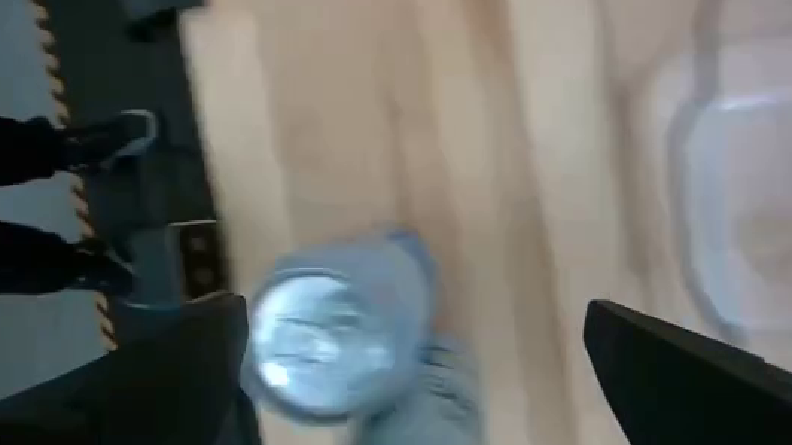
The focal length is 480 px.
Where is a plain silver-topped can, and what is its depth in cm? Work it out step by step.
Pixel: (343, 302)
Endpoints: (339, 243), (339, 420)
Size in pixels = 420 - 243 = 177 px
True size ~ 6.0 cm
Depth = focal length * true size / size in pixels = 480 * 6.0 / 177 = 16.3 cm
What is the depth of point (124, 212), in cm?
122.2
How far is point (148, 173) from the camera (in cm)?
25.8
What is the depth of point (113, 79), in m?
1.223
